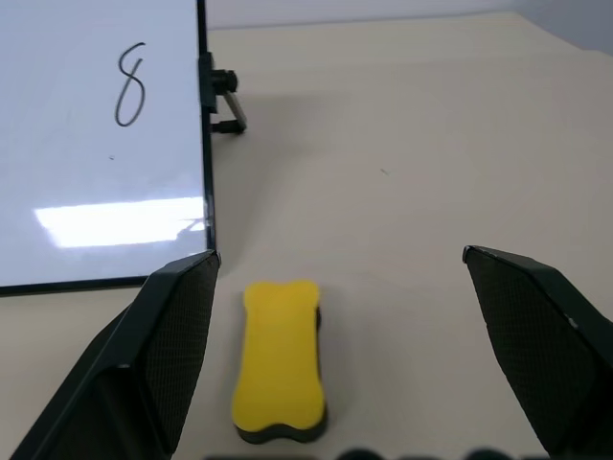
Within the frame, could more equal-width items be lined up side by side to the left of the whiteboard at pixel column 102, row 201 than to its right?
No.

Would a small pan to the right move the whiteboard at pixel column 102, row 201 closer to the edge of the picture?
Yes.

